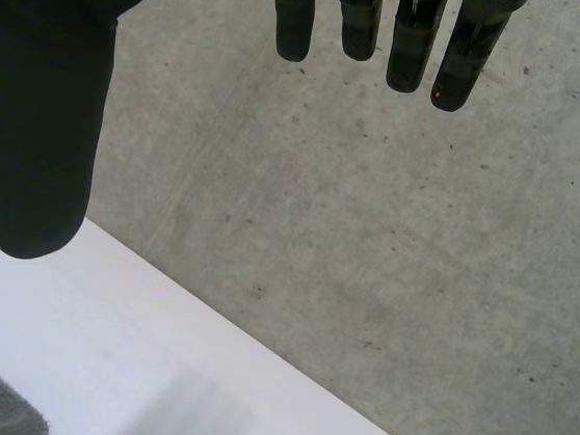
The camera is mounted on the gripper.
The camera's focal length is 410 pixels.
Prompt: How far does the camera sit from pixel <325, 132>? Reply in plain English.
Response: The camera depth at pixel <325, 132> is 66.3 centimetres.

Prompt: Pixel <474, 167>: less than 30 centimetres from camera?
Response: No.

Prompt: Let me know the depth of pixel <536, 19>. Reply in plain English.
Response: From the look of it, pixel <536, 19> is 59.3 centimetres from the camera.

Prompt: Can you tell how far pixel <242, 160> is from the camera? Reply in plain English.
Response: From the viewpoint of this photo, pixel <242, 160> is 69.1 centimetres away.

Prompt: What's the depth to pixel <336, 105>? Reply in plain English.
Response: Pixel <336, 105> lies at roughly 65.6 centimetres from the camera.

